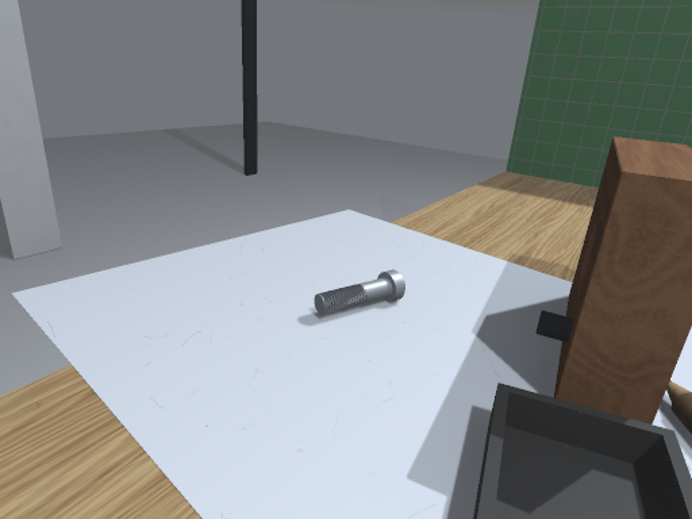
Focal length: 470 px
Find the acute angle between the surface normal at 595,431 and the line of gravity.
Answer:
Around 90°.
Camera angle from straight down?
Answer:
Around 67°.
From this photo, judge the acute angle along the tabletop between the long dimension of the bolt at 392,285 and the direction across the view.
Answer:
Around 34°.
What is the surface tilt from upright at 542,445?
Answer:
Around 89°.
